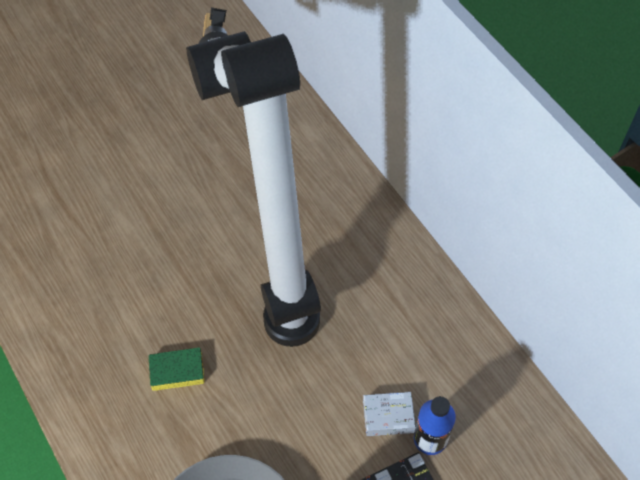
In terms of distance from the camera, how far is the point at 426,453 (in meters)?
1.606

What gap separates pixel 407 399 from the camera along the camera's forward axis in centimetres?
163.0

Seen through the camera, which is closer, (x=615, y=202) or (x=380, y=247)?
(x=615, y=202)

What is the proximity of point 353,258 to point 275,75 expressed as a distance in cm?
64.4

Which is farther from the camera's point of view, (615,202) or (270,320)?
(270,320)

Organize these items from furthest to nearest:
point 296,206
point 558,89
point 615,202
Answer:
point 558,89
point 296,206
point 615,202

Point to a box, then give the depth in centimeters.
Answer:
(388, 414), 161.6 centimeters

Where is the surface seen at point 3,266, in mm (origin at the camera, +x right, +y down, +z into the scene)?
(-605, 51, 1801)

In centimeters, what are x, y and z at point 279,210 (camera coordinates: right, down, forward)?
(-6.2, -4.5, 143.5)

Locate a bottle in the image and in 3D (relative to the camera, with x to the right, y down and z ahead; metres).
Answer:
(434, 426), at (0.183, 0.299, 1.510)

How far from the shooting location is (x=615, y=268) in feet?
4.324

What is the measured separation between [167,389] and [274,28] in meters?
0.848

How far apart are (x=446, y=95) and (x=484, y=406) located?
1.803 feet

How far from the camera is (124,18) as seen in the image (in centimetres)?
213.7

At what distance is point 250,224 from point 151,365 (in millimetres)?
352

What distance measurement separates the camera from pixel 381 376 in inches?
66.31

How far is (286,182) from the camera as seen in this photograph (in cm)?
139.7

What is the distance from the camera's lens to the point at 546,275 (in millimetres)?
1504

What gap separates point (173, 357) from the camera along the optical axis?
167.4 centimetres
